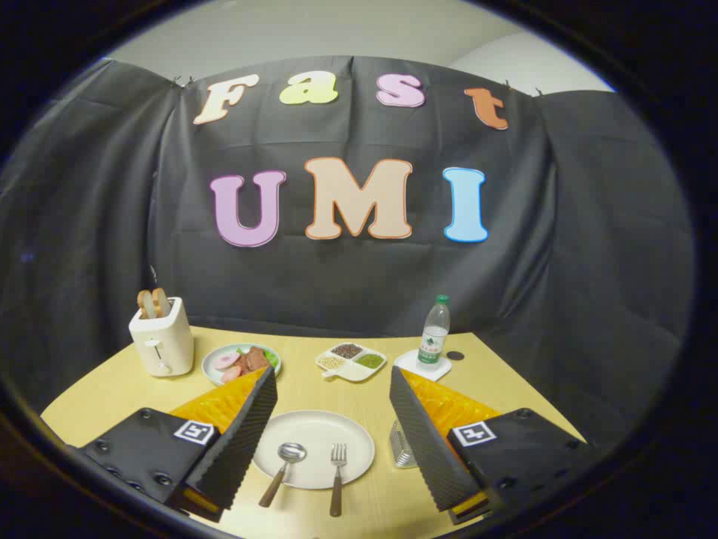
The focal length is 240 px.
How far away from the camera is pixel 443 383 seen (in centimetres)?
54.6

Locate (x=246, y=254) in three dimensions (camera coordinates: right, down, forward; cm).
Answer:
(-41.0, -6.5, 82.8)

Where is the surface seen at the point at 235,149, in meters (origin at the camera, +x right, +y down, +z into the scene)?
(-0.460, -0.534, 0.742)

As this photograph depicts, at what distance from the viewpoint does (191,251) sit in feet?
2.671

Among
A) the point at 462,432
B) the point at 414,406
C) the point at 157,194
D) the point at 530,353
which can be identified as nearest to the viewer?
the point at 462,432

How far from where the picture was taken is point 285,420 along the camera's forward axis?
36.3 centimetres

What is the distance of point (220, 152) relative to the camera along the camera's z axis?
29.13 inches

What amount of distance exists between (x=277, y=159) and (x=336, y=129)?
246 mm

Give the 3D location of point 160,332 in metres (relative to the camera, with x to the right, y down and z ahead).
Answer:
(-0.471, 0.168, 0.423)

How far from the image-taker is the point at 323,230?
0.822 m

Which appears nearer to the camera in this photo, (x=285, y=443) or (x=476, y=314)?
(x=285, y=443)

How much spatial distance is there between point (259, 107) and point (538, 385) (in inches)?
71.46

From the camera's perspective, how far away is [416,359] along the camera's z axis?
64.0 centimetres

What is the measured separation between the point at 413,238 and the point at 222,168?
77.9 cm

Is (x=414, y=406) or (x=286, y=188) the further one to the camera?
(x=286, y=188)

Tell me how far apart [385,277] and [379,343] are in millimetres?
267

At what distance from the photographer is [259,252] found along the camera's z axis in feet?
2.722

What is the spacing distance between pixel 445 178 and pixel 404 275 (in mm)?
441

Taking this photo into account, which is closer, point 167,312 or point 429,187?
point 167,312

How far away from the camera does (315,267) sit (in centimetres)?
84.8

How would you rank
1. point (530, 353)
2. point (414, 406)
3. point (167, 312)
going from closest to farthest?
point (414, 406) → point (167, 312) → point (530, 353)

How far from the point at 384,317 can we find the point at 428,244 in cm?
34.5

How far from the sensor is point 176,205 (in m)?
0.773
